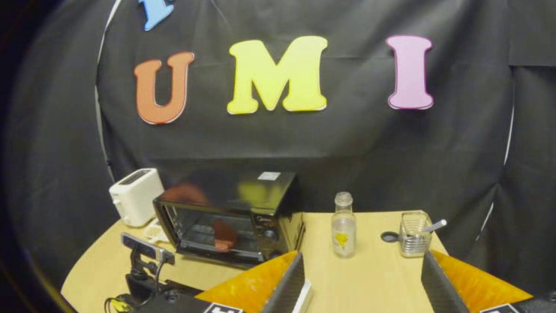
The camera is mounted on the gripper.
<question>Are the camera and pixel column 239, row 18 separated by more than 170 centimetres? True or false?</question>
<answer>False.</answer>
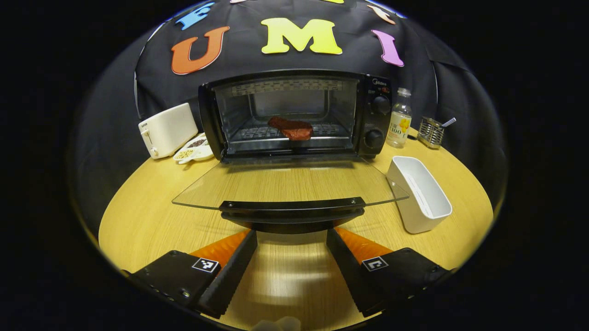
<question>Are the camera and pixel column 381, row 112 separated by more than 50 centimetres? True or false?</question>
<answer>False.</answer>
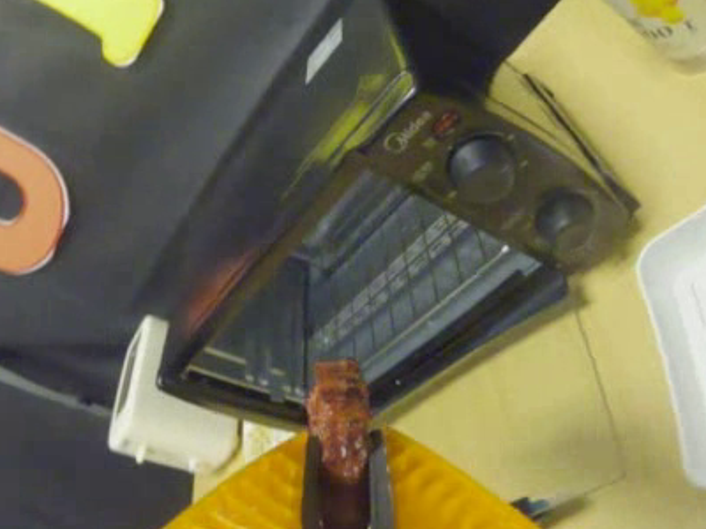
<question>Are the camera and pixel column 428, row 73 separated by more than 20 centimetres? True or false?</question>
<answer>True.</answer>
